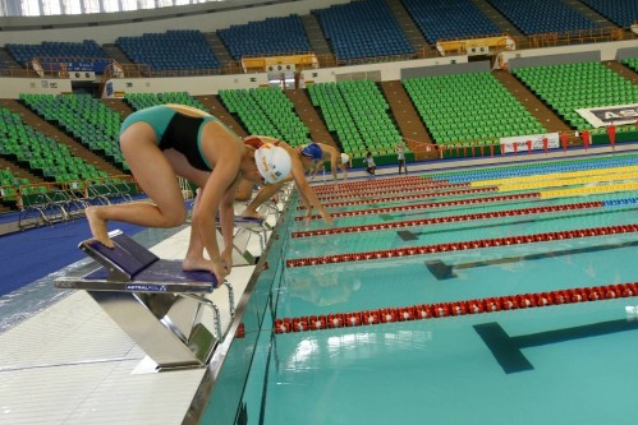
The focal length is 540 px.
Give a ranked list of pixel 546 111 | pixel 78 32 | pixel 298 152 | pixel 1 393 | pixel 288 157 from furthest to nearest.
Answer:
pixel 78 32, pixel 546 111, pixel 298 152, pixel 288 157, pixel 1 393

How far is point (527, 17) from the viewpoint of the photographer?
1109 inches

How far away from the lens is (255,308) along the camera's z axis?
9.95 ft

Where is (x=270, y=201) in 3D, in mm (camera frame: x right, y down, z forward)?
(-651, -153, 7256)

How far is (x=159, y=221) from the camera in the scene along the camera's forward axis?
8.74 ft

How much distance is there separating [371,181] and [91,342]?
465 inches

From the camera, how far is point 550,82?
23.1m

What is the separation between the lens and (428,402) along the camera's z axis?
8.19 ft

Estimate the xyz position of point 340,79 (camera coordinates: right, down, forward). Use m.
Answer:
(1.00, -6.14, 25.23)

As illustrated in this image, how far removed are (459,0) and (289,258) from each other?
92.7 feet

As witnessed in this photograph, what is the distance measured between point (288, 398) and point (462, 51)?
83.4ft

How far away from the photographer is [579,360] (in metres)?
2.82

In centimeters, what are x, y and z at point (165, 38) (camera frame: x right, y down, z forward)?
(-787, -891, 2788)

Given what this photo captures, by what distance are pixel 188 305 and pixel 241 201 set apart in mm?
2970

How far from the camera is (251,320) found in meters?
2.88

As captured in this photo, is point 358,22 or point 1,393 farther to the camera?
point 358,22

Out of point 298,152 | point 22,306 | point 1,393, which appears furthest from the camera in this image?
point 298,152

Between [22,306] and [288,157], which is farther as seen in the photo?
[22,306]

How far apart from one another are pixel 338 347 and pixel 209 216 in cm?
129

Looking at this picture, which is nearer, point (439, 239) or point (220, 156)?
point (220, 156)

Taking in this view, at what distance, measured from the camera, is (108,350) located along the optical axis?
2810 mm

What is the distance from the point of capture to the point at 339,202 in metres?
10.2

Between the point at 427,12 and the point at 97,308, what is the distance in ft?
96.1
